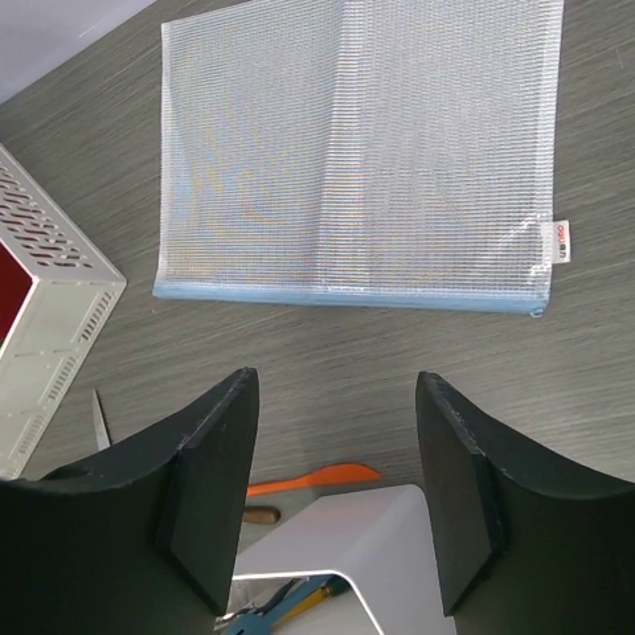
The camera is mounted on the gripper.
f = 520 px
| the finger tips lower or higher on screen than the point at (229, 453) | higher |
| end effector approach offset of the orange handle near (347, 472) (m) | 0.080 |
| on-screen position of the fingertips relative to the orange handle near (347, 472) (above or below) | above |
